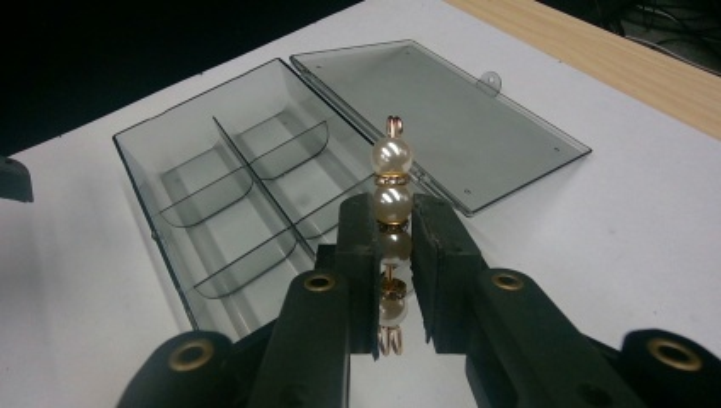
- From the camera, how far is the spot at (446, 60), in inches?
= 12.5
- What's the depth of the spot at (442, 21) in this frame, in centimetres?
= 36.0
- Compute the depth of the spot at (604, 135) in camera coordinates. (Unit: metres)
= 0.253
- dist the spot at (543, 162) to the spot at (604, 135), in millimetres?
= 60
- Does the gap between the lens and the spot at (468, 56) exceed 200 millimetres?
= yes
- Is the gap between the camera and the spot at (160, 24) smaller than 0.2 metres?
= no
